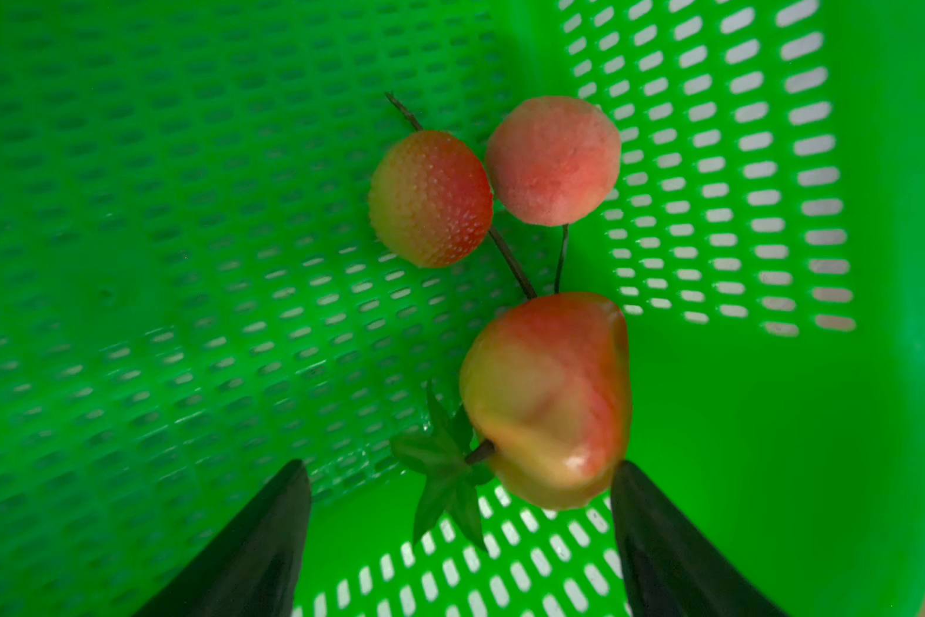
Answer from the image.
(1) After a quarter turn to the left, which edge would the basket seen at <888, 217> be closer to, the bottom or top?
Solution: Top.
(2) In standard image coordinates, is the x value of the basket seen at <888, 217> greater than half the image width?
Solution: Yes.
